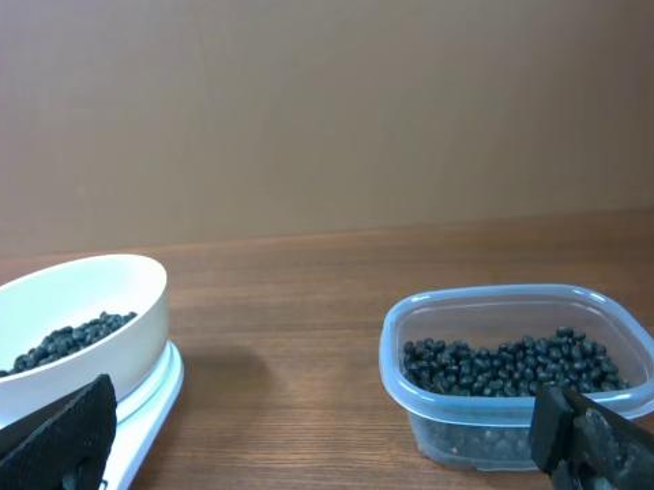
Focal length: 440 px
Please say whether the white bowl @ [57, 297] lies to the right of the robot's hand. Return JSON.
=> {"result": false}
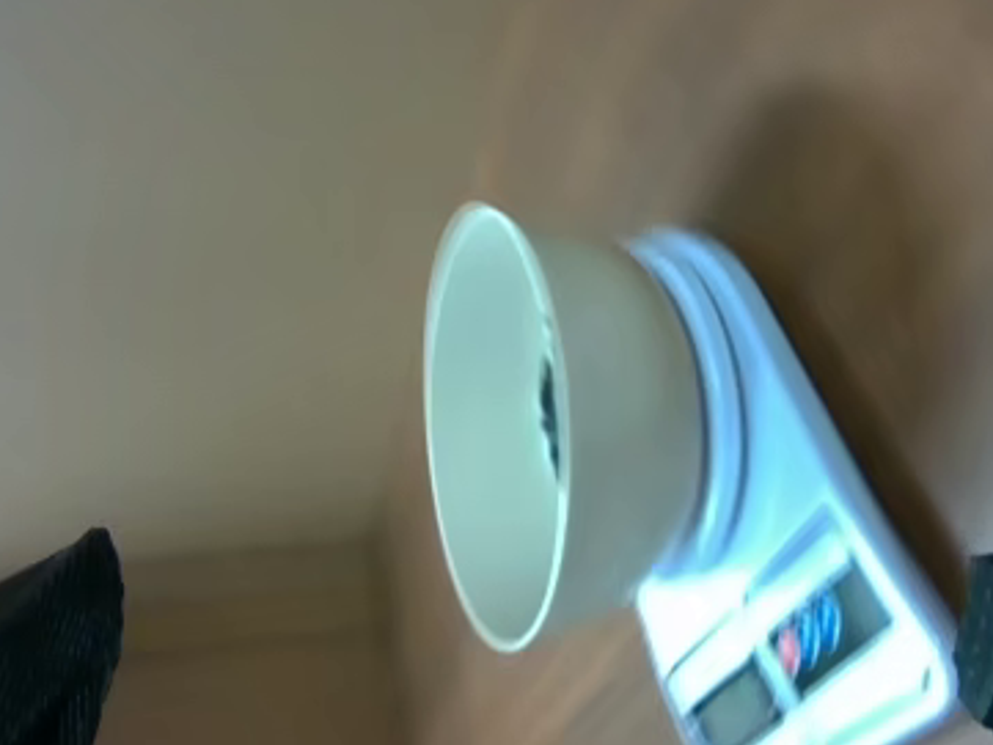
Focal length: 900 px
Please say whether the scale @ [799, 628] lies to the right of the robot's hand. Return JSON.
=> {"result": true}
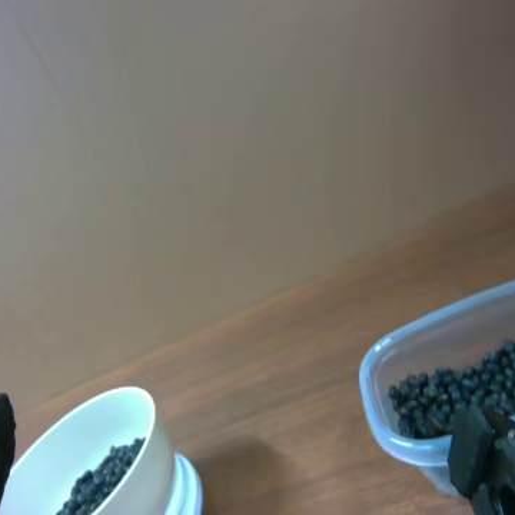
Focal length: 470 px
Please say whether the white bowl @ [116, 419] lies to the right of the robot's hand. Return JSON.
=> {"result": false}
